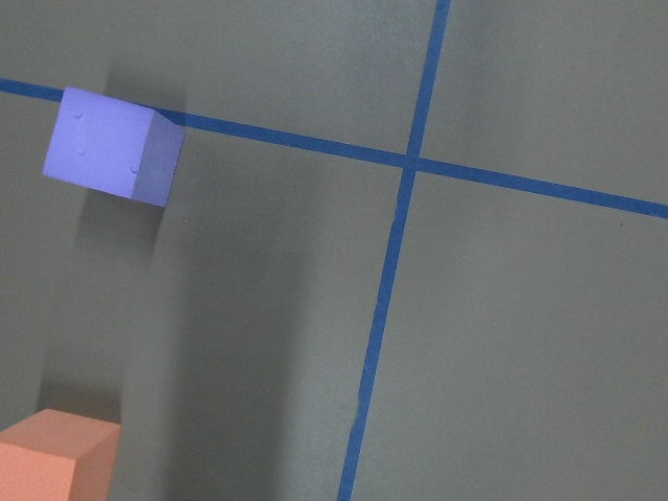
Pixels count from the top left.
Estimate depth: pixel 590,272. Answer: Its depth is about 14.3 in.
distance from camera to pixel 574,254? Answer: Approximately 14.3 in.
How far is pixel 210,294 to pixel 402,104? Answer: Best guess: 8.1 in.
Guess how far pixel 93,63 is from the lens. Answer: Approximately 14.6 in.
If I'm looking through this camera, how far away is pixel 402,104? Answer: It's roughly 14.4 in from the lens.
How far apart are pixel 574,254 and pixel 379,240 in real space, point to point? Answer: Roughly 5.8 in.
I want to know how far pixel 379,240 is from the camera. Answer: It's 14.4 in away.
For this image, determine the depth of pixel 210,294. Answer: 14.5 in, roughly.
